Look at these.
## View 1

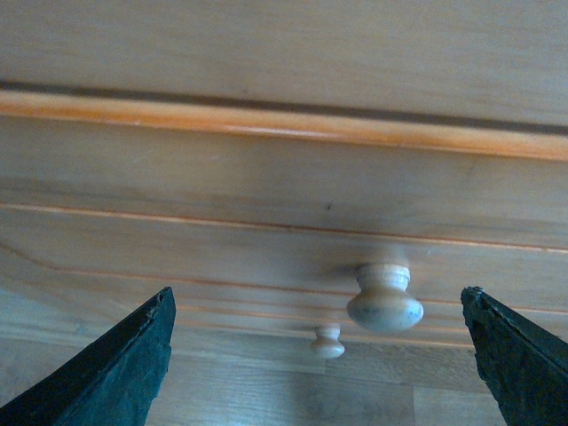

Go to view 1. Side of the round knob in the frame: right.
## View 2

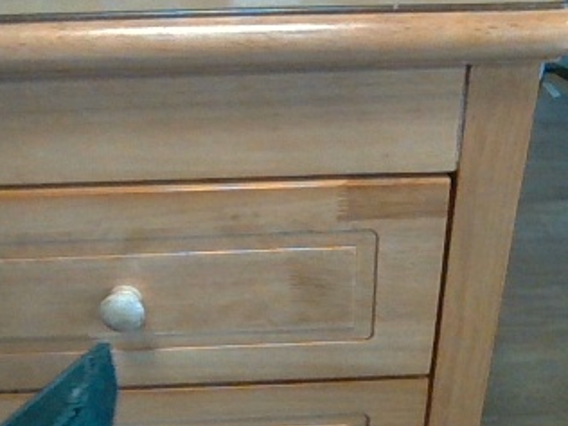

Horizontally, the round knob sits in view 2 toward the left.
